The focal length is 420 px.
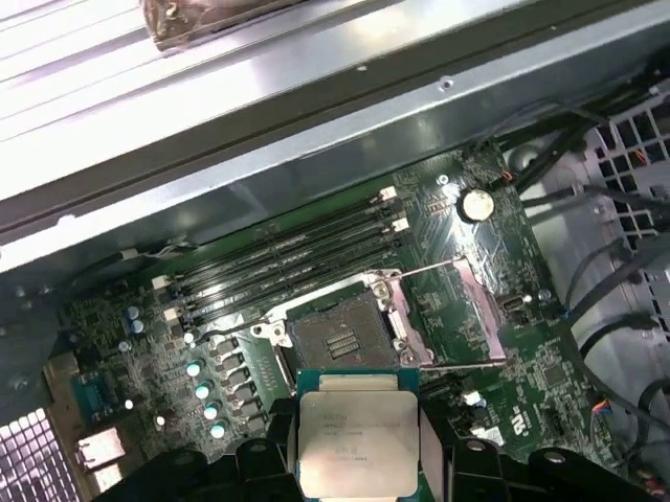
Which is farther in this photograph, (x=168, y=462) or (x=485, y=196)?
(x=485, y=196)

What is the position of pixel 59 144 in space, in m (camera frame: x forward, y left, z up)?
(0.284, 0.191, 0.077)

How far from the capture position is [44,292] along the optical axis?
0.211 meters

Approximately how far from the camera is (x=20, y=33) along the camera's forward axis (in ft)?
0.952

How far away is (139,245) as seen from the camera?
0.221m

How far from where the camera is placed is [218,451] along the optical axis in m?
0.264

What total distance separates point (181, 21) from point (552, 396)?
0.360 metres

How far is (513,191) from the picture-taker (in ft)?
0.899

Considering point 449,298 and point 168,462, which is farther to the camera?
point 449,298

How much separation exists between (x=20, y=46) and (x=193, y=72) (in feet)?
0.402

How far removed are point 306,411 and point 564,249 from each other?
23.2 cm

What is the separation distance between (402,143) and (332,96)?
0.100 metres

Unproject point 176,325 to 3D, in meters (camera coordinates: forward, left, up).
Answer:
(0.246, 0.095, -0.042)

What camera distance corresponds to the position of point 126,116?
0.287 m

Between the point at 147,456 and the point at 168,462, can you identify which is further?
the point at 147,456

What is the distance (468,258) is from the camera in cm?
27.0

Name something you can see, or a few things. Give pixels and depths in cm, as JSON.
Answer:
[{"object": "cpu", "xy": [356, 442], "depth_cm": 14.3}, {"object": "open socket", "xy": [340, 339], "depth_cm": 26.4}, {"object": "motherboard", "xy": [503, 397], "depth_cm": 27.1}]

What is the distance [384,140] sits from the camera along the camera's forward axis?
0.620 ft
